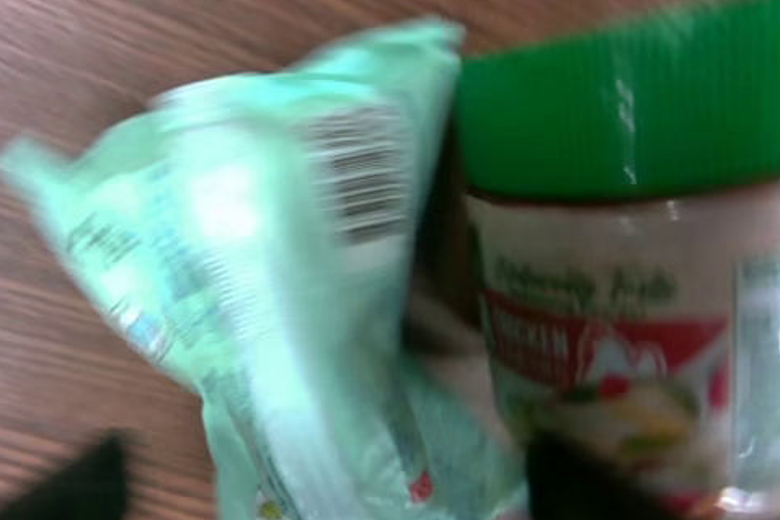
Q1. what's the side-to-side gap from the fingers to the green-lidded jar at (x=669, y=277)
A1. Right 5.2 cm.

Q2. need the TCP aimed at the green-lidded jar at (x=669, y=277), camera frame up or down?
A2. Up.

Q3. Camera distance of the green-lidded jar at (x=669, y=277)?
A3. Around 8.1 cm.

